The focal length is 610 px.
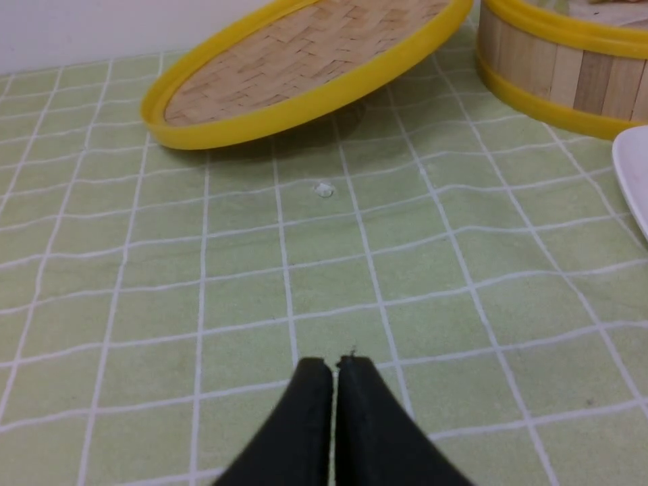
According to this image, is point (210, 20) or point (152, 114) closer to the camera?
point (152, 114)

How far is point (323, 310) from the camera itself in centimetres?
31.5

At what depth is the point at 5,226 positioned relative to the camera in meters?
0.395

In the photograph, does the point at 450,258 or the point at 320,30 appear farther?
the point at 320,30

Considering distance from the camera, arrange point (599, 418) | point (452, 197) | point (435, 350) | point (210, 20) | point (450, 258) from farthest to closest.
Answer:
point (210, 20) > point (452, 197) > point (450, 258) > point (435, 350) > point (599, 418)

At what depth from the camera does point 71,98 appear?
0.523 metres

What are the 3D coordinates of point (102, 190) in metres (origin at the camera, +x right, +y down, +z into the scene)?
(-0.151, -0.036, 0.415)

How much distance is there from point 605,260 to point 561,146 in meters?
0.108

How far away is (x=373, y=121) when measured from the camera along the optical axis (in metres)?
0.449

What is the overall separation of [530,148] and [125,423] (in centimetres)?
29.7

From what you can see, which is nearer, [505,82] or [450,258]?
[450,258]

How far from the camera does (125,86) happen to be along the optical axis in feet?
1.736

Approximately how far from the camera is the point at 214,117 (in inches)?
17.75

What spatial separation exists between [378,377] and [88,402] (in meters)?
0.223

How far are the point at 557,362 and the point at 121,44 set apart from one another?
0.480 metres

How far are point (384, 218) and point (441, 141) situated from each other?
90mm

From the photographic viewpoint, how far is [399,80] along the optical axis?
19.28 inches

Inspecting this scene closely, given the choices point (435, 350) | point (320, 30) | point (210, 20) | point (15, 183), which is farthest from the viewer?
point (210, 20)

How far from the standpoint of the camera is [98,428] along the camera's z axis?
27.5cm

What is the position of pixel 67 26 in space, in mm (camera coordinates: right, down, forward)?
(-232, -195, 555)

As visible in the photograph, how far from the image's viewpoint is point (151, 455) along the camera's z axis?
26.2cm

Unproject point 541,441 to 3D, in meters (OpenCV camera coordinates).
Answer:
(0.089, 0.081, 0.250)

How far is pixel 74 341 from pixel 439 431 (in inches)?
7.46
